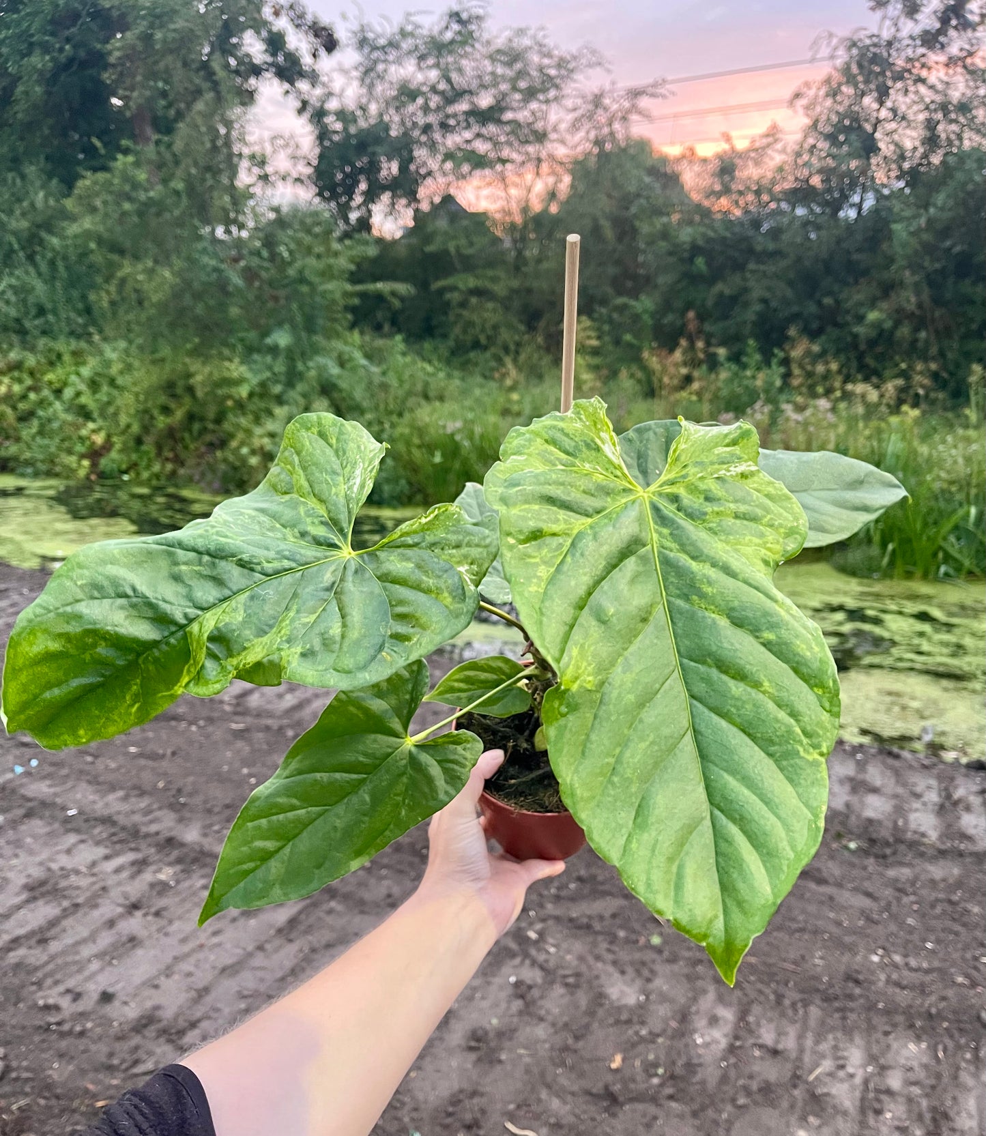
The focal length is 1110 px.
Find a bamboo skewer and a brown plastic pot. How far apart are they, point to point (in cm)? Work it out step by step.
Bamboo skewer: at (570, 322), depth: about 75.4 cm
Brown plastic pot: at (531, 830), depth: about 79.2 cm
Difference across the image: about 35.7 cm
Depth difference = 79.2 - 75.4 = 3.8 cm
Total distance = sqrt(difference across the image^2 + depth difference^2) = sqrt(35.7^2 + 3.8^2) = 35.9 cm
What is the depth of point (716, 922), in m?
0.47
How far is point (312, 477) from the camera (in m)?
0.67
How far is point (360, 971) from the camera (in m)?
0.79
